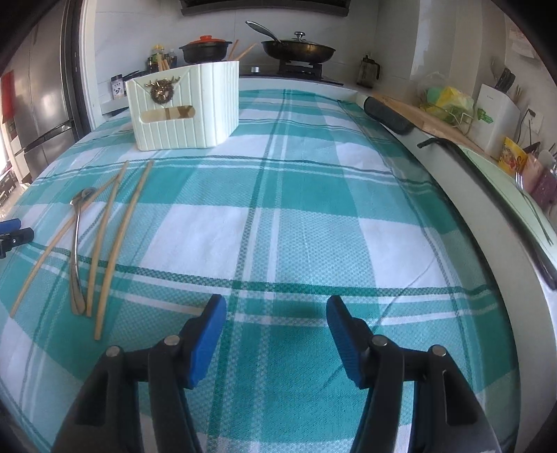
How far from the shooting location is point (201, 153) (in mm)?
259

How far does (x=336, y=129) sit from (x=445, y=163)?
0.699 ft

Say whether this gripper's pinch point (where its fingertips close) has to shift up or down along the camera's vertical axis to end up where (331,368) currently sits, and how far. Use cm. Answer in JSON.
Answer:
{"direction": "down", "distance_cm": 3.5}

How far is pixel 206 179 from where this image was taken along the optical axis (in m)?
0.218

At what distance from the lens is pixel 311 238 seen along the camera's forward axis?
0.547 ft

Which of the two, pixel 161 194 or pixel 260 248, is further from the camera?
pixel 161 194

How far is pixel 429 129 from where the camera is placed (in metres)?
0.251

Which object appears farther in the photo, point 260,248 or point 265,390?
point 260,248

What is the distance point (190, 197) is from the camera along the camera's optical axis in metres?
0.196

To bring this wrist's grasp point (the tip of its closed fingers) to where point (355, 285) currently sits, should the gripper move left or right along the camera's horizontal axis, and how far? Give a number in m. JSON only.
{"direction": "right", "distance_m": 0.055}

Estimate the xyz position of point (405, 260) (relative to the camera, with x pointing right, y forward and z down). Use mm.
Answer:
(109, 156, 16)

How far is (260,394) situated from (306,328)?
0.048 meters

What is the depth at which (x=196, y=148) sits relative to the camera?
0.891 feet

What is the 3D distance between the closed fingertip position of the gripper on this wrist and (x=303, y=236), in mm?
60

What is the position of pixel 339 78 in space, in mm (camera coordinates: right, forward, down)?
(365, 912, -921)

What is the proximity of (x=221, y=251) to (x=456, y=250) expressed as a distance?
23.0 centimetres

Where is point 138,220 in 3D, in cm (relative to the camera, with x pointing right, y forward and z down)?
(-12.8, 17.1, -1.9)

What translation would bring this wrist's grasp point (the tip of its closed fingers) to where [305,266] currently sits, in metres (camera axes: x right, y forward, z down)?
(0.020, 0.019, -0.019)

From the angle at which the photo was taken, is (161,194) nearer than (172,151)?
Yes

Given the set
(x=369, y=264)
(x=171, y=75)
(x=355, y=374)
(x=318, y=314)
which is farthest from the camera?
(x=171, y=75)

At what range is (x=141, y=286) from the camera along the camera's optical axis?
0.419ft

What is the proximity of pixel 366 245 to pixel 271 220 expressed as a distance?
8.2 centimetres

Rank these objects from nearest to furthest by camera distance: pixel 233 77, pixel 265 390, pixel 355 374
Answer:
pixel 355 374
pixel 265 390
pixel 233 77

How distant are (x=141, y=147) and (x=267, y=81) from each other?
0.499 metres

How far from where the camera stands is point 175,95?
211 millimetres

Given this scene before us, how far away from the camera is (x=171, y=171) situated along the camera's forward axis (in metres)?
0.229

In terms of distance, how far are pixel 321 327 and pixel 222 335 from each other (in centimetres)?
5.8
